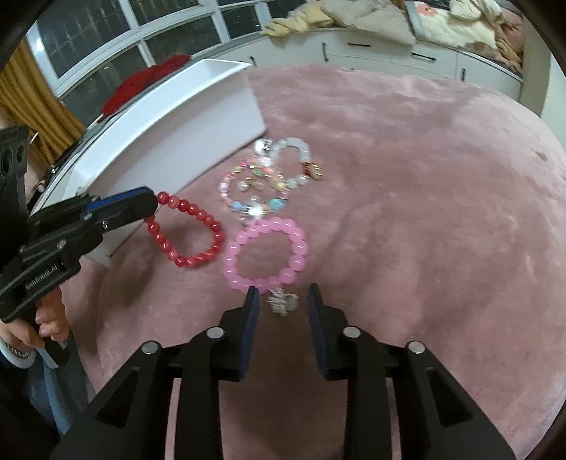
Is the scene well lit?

Yes, the fabric and beads are lit well enough to see clearly.

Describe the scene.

Several beaded bracelets or strings of beads, in pink, red and mixed colours, lie on a dusty pink fabric surface beside a white box-like object. Black gripper fingers reach in from the bottom, and another black gripper at the left, with a person's hand near it, holds the red beads. Windows and white cabinets with cloth on top are in the background.

In this picture, how far from the camera is the silver charm at pixel x=283, y=302? Give it in cm. A rough figure will do.

15

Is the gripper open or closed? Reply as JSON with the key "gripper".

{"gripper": "open"}

